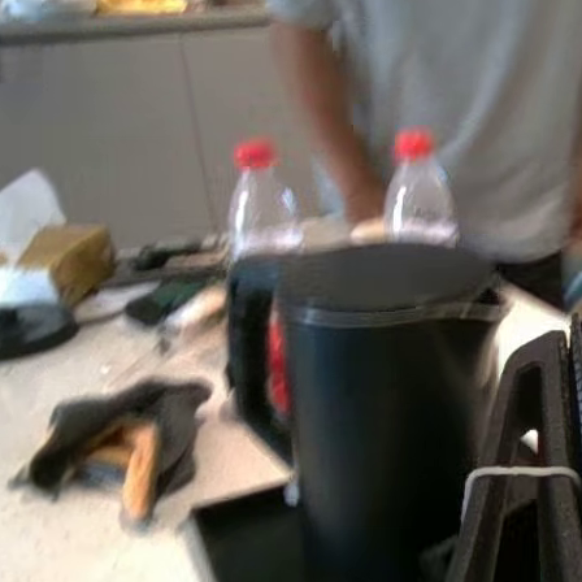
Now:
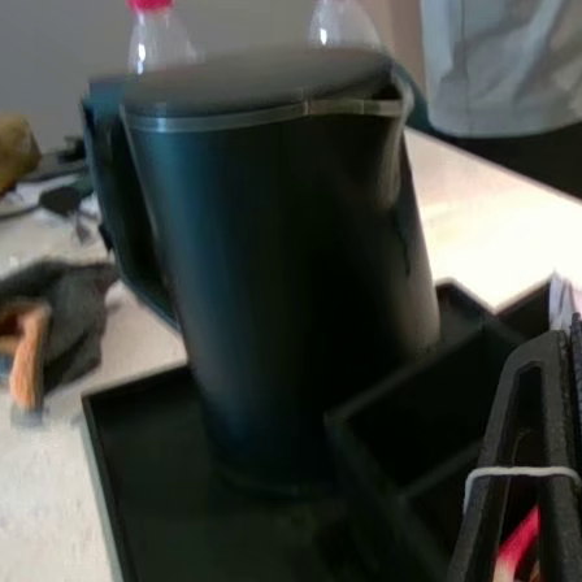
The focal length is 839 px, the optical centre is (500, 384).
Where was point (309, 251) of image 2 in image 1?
[420, 418]
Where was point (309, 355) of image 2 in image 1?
[409, 499]
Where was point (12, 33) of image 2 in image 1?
[76, 130]
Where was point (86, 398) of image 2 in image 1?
[193, 511]
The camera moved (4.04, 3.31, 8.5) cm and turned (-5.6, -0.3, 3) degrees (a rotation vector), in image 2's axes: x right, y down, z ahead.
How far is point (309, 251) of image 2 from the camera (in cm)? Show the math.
In image 1: (420, 418)
Lens distortion: small
Without the rotation = (420, 418) rotated by (5.6, 0.3, -3) degrees = (424, 340)
Shift in x = 424 - 309 = 115 px
Pixels from centre = 424 - 500 = -76 px
Depth = (focal length × move right - pixels from centre × move ahead) / shift = (839 × 4.04 - (-76) × 8.5) / 115 = (3389.56 - (-646)) / 115 = 4035.56 / 115 = 35.1 cm
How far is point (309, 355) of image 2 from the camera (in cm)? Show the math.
In image 1: (409, 499)
Lens distortion: small
Without the rotation = (409, 499) rotated by (5.6, 0.3, -3) degrees = (418, 421)
Shift in x = 418 - 309 = 109 px
Pixels from centre = 418 - 500 = -82 px
Depth = (focal length × move right - pixels from centre × move ahead) / shift = (839 × 4.04 - (-82) × 8.5) / 109 = (3389.56 - (-697)) / 109 = 4086.56 / 109 = 37.5 cm
